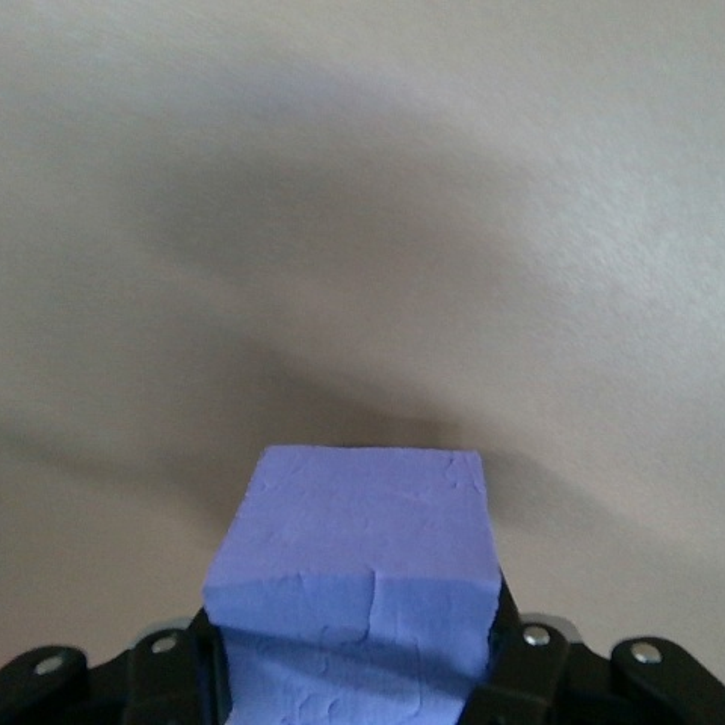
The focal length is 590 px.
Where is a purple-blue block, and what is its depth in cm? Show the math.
Pixel: (357, 567)
Endpoints: (206, 582), (499, 590)
Apparent size = sqrt((499 - 206)**2 + (590 - 582)**2) = 293 px
Physical size ~ 5.8 cm
Distance from the camera = focal length * physical size / apparent size = 590 * 5.8 / 293 = 11.7 cm
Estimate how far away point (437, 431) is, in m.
0.19
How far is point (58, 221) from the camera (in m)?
0.18
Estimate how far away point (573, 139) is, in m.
0.16
